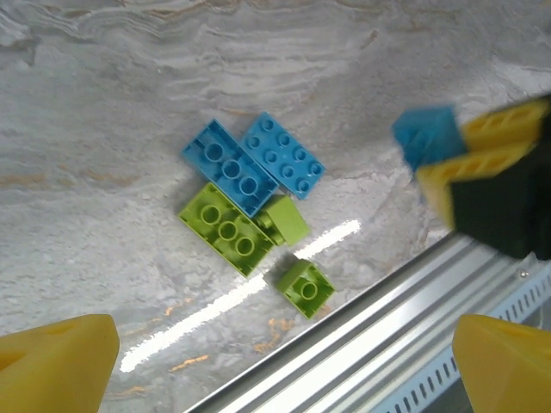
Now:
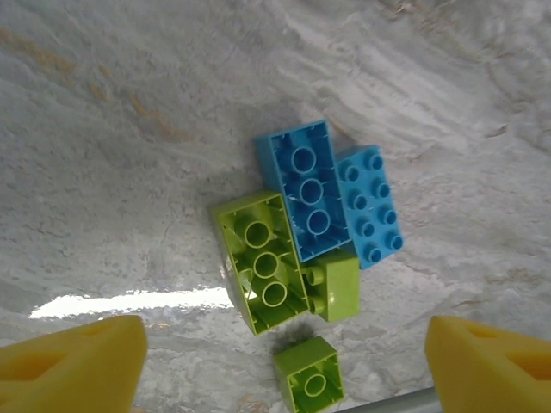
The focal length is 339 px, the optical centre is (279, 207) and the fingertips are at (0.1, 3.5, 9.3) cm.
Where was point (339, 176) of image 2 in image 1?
[248, 148]
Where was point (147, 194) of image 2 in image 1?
[132, 226]
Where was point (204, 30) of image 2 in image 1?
[106, 104]
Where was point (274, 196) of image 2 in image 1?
[207, 185]
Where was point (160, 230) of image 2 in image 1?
[152, 243]
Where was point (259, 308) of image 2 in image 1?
[241, 259]
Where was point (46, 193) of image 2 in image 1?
[72, 256]
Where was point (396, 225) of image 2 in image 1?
[311, 157]
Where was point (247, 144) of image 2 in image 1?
[177, 160]
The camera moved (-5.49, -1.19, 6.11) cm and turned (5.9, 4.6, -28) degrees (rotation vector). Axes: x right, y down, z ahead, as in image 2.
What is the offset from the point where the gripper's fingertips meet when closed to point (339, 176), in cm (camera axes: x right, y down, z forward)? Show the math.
Match in image 1: (248, 148)
Lens distortion: small
With the camera's turn undone = (248, 148) rotated by (-5.9, -4.6, 28) degrees = (245, 168)
Shift in x = 245 - 339 = -94 px
Pixels from centre = 245 - 279 = -34 px
Depth = (focal length × move right - pixels from centre × move ahead) / shift = (339 × (-5.49) - (-34) × 6.11) / (-94) = (-1861.11 - (-207.74)) / (-94) = -1653.37 / (-94) = 17.6 cm
Right of the camera = (x - centre x) × depth / focal length = (339 - 279) × 17.6 / 339 = 3.1 cm
Down from the camera = (y - centre y) × depth / focal length = (176 - 207) × 17.6 / 339 = -1.6 cm
Offset = (right, down, depth) - fingertips = (3.1, -1.6, 17.6) - (0.1, 3.5, 9.3) = (3.0, -5.1, 8.3) cm
Between the fingers? no
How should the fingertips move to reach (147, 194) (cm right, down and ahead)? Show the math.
Match in image 1: (132, 226)
Lens distortion: small
With the camera's turn undone = (132, 226) rotated by (-5.9, -4.6, 28) degrees = (100, 180)
Shift in x = 100 - 147 = -47 px
Pixels from centre = 100 - 279 = -179 px
Depth = (focal length × move right - pixels from centre × move ahead) / shift = (339 × (-5.49) - (-179) × 6.11) / (-47) = (-1861.11 - (-1093.69)) / (-47) = -767.42 / (-47) = 16.3 cm
Right of the camera = (x - centre x) × depth / focal length = (147 - 279) × 16.3 / 339 = -6.3 cm
Down from the camera = (y - centre y) × depth / focal length = (194 - 207) × 16.3 / 339 = -0.6 cm
Offset = (right, down, depth) - fingertips = (-6.3, -0.6, 16.3) - (0.1, 3.5, 9.3) = (-6.4, -4.1, 7.0) cm
Between the fingers? no
